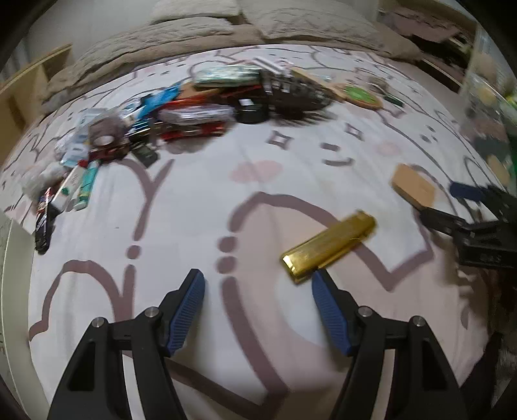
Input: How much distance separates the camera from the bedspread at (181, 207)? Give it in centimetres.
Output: 15.1 centimetres.
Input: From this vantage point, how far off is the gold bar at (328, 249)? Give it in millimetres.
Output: 122 millimetres.
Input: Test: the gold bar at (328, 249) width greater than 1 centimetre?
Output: Yes.
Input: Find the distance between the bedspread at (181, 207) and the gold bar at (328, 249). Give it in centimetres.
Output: 11.5 centimetres.
